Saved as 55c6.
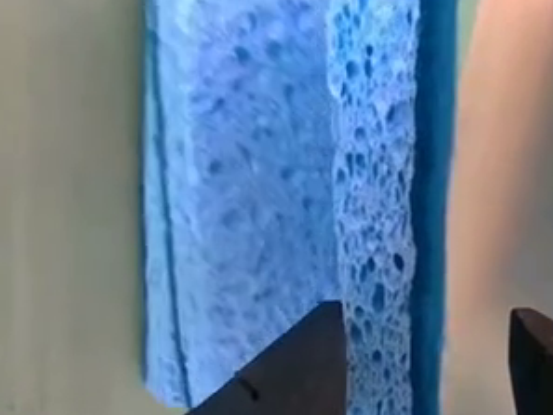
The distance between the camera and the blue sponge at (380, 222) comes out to 10.0 centimeters.
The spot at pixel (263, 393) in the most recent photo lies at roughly 7.2 centimeters from the camera.
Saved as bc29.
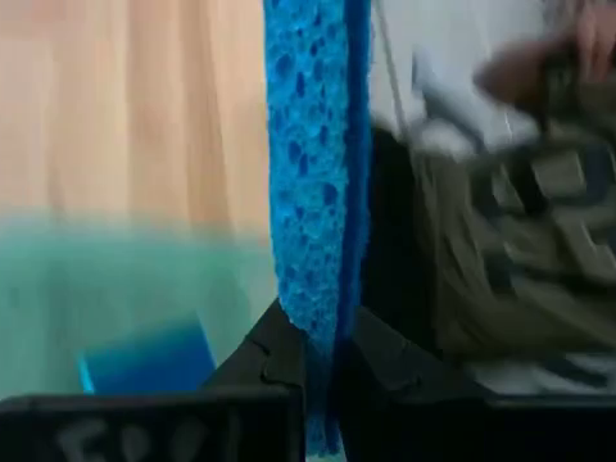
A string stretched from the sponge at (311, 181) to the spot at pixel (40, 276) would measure 20.7 centimeters.
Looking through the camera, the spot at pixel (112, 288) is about 23.9 centimeters away.
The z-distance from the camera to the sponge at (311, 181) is 7.1 centimeters.
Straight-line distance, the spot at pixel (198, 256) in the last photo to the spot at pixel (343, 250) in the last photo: 22.8 centimeters.
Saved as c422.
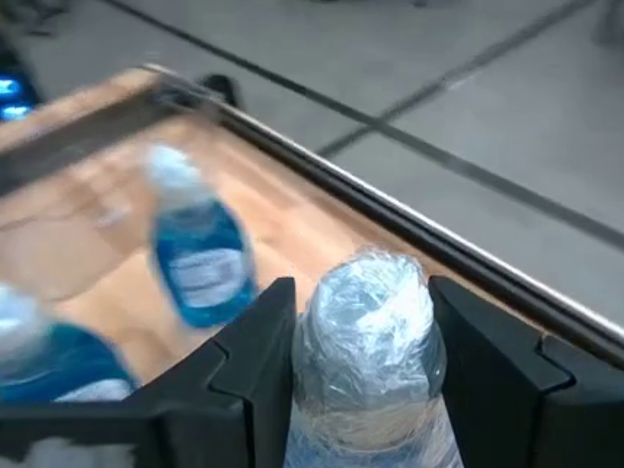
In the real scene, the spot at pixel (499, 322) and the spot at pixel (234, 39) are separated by 308.0 centimeters, point to point.
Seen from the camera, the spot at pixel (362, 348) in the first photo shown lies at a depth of 10.5 centimeters.
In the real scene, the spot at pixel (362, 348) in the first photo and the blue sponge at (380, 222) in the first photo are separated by 2.3 centimeters, point to point.
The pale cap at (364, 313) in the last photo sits 8.7 centimeters from the camera.
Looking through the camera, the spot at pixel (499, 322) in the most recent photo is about 8.1 centimeters away.
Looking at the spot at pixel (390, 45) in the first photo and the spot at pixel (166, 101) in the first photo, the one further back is the spot at pixel (166, 101) in the first photo.
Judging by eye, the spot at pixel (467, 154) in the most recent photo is 190.2 centimeters from the camera.
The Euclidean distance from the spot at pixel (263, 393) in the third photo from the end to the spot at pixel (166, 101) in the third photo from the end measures 6.6 centimeters.
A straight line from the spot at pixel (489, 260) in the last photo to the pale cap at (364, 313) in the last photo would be 36.0 centimeters long.
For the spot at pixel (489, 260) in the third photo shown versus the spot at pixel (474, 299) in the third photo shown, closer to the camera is the spot at pixel (474, 299) in the third photo shown.
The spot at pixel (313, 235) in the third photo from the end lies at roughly 12.2 centimeters from the camera.
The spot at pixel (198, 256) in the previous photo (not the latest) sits 28.6 centimeters from the camera.
